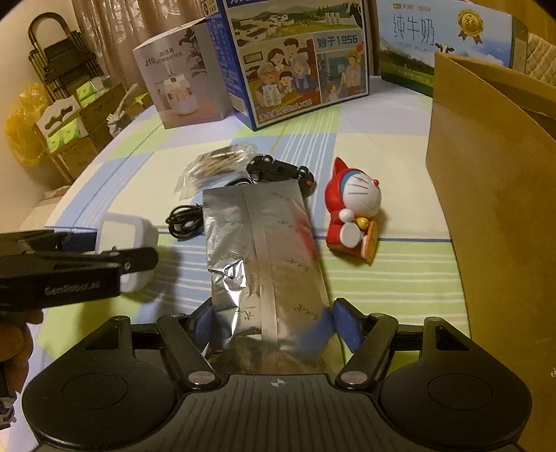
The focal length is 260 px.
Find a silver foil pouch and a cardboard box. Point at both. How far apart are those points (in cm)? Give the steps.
Silver foil pouch: pixel (271, 305), depth ≈ 12.3 cm
Cardboard box: pixel (491, 156), depth ≈ 10.4 cm
Difference in the image plane ≈ 14.7 cm
Depth difference = 12.3 − 10.4 = 1.9 cm
Total distance = √(difference in the image plane² + depth difference²) = √(14.7² + 1.9²) = 14.8 cm
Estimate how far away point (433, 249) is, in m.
0.184
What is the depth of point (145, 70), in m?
0.341
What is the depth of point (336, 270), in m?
0.191
